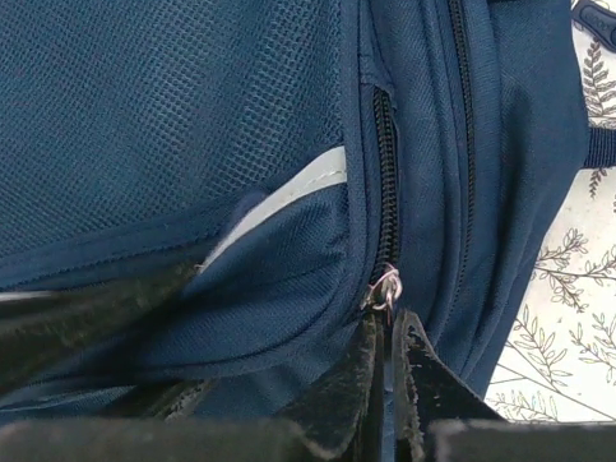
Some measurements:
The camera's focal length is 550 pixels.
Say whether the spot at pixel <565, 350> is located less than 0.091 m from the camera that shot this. no
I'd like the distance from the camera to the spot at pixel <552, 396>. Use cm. 21.7 cm
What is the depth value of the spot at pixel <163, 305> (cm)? 15.8 cm
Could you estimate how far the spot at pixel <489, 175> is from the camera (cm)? 16.8 cm
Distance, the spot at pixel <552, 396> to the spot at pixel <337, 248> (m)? 0.137 m
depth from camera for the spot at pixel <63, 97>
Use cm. 18.9 cm
